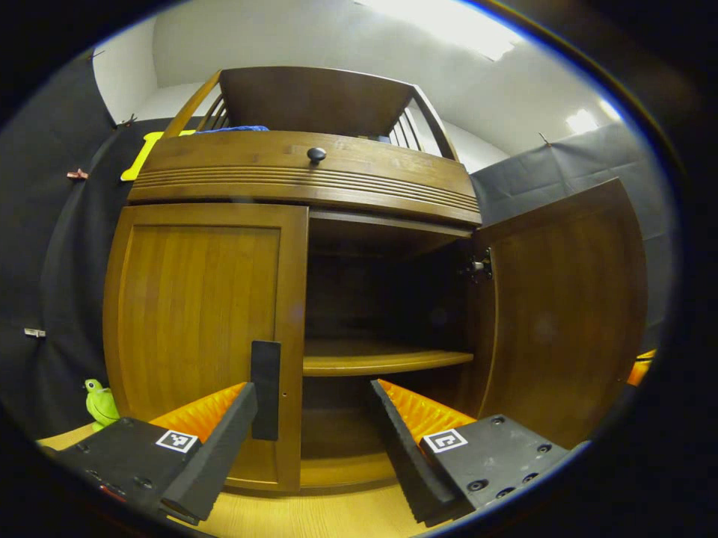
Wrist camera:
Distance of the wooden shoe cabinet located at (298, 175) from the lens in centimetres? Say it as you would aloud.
thirty centimetres

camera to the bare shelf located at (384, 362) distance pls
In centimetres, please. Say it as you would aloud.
thirty centimetres

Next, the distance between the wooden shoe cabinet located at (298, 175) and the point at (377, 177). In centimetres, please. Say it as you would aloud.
twelve centimetres

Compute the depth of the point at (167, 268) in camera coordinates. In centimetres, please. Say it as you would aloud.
twenty-three centimetres

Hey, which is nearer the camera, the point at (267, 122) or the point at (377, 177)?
the point at (377, 177)

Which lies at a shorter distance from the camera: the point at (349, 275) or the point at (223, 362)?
the point at (223, 362)

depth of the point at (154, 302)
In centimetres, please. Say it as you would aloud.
twenty-one centimetres

